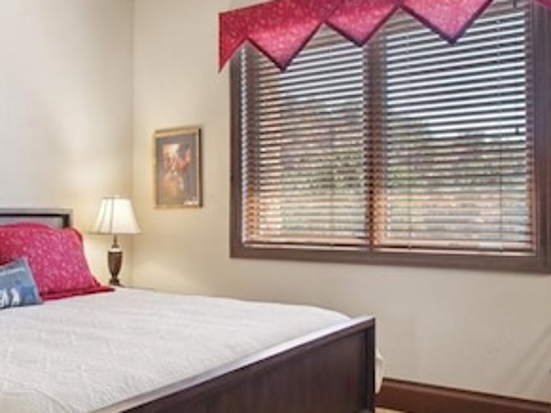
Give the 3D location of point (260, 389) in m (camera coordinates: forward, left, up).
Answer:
(2.06, 0.06, -0.61)

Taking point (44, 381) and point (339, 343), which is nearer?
point (44, 381)

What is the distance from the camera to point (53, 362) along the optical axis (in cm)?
167

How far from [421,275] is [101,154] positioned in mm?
2276

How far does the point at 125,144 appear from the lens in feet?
14.9

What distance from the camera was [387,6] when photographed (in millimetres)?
3675

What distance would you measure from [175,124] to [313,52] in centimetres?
110

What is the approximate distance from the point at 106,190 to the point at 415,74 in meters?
2.17

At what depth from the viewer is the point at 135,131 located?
4596 mm

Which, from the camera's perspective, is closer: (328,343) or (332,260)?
(328,343)

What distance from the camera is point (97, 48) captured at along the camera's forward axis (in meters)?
4.31

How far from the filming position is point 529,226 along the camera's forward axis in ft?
11.1

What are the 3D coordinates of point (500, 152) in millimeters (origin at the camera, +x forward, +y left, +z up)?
(3448, -1106, 267)

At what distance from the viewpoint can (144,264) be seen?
14.8 feet

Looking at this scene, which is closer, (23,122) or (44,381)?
(44,381)

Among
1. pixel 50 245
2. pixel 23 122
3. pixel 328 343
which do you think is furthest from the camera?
pixel 23 122

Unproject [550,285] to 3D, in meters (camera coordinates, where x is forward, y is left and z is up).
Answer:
(3.30, -1.29, -0.39)

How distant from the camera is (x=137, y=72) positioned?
4603 millimetres

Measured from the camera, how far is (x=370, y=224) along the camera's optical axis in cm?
374

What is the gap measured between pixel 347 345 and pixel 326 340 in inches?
11.3

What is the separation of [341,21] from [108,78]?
5.54 feet

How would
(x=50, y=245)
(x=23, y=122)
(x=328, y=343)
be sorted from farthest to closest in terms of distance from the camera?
(x=23, y=122)
(x=50, y=245)
(x=328, y=343)

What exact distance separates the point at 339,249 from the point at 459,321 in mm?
746
